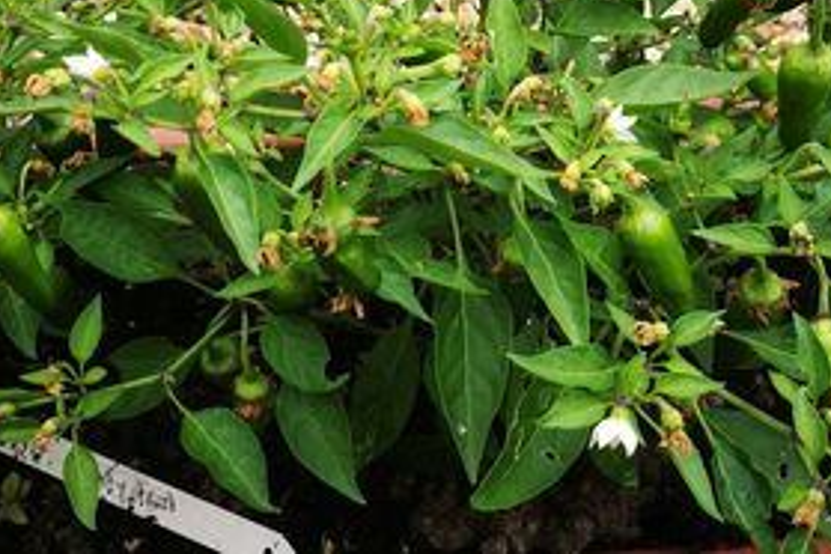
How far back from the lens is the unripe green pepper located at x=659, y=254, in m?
Roughly 0.76 m.
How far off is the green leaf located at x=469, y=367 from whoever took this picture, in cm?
Roughly 79 cm.
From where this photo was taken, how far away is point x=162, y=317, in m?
Roughly 0.98 m.
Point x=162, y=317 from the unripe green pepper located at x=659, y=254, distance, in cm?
Roughly 30 cm.
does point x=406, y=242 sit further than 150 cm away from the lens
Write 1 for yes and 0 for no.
0
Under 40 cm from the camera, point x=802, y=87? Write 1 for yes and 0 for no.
0
